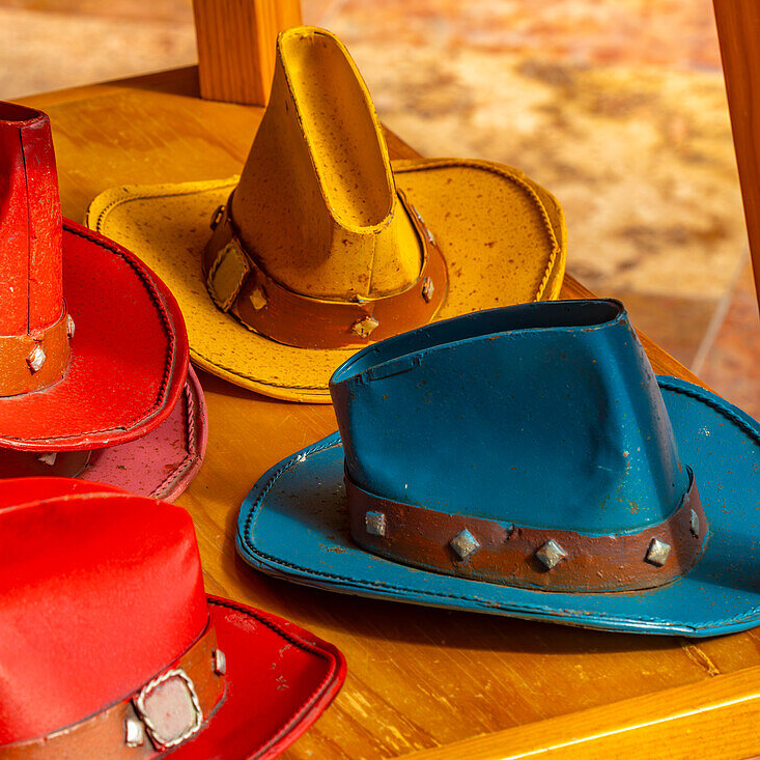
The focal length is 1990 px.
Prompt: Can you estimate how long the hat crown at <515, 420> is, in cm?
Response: roughly 8.7 cm

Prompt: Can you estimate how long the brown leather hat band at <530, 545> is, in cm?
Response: roughly 9.0 cm

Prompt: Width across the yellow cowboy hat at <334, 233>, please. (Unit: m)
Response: roughly 0.152 m

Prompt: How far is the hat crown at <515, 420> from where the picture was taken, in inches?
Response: roughly 19.9 in

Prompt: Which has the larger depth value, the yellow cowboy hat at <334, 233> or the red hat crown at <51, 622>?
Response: the yellow cowboy hat

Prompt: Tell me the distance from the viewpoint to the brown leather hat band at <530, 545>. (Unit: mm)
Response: roughly 513 mm

